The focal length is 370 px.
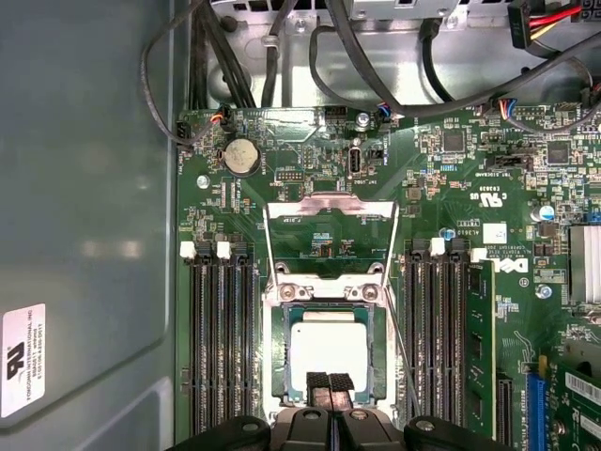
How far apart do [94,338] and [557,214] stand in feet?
0.791

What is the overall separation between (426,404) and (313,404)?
0.376 ft

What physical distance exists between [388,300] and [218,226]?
0.350 ft

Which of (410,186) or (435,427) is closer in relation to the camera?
(435,427)

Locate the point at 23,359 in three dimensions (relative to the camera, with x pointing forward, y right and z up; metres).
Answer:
(0.112, -0.084, -0.039)

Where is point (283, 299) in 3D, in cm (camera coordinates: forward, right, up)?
(21.1, -1.0, -3.9)

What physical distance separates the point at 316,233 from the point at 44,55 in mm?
146

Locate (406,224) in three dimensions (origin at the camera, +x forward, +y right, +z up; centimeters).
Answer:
(21.3, 6.1, 0.4)

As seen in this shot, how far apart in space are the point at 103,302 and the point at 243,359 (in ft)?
0.296

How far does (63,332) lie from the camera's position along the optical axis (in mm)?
129

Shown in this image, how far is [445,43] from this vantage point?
228 mm

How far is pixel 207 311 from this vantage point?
216 mm

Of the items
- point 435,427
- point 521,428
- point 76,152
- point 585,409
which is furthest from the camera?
point 521,428

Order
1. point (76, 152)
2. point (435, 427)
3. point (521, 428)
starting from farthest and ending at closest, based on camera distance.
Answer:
point (521, 428) → point (76, 152) → point (435, 427)

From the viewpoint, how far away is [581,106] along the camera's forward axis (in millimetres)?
208

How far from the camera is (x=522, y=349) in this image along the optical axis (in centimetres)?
20.7

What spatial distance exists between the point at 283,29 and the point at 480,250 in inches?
7.03

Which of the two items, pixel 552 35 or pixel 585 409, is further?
pixel 552 35

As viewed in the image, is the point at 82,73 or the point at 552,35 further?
the point at 552,35

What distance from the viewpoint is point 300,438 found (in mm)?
92

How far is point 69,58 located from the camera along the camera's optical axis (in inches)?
5.27

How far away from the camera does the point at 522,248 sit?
0.684 ft

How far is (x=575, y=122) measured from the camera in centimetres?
20.0
